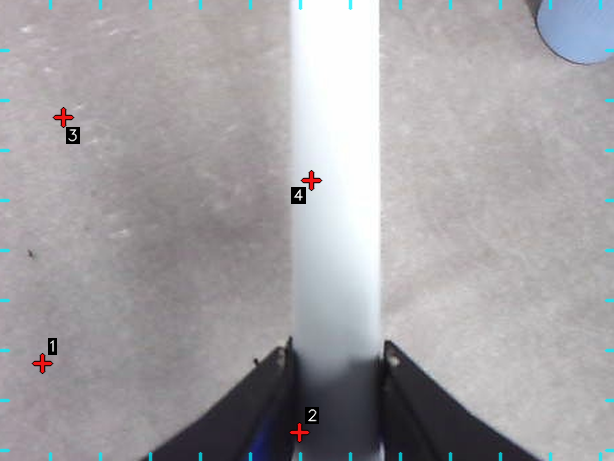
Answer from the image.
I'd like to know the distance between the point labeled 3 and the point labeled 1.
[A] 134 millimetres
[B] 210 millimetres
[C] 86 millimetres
A
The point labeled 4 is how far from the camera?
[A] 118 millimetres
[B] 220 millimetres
A
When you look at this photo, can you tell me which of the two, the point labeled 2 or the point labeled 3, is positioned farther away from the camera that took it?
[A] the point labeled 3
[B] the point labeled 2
A
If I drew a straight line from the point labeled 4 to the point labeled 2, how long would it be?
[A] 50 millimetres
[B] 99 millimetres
A
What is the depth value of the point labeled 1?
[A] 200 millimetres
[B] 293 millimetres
B
